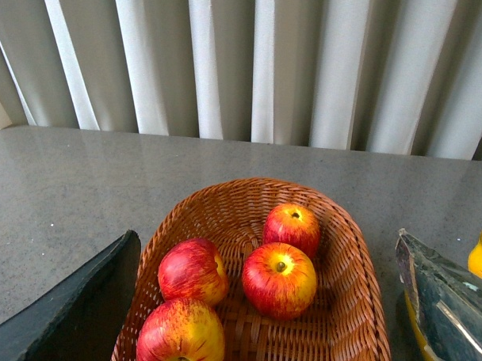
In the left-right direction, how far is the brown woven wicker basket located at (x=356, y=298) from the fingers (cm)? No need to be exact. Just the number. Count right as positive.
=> 11
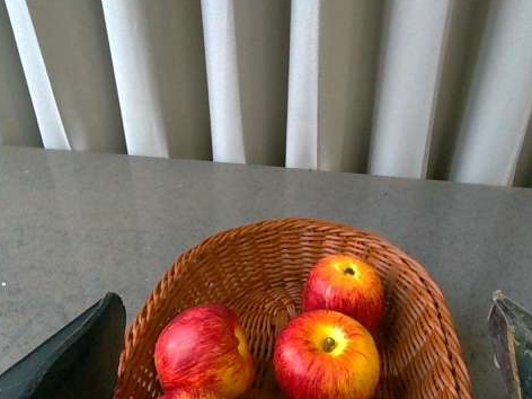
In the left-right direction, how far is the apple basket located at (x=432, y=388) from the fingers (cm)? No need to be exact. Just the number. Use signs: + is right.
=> 11
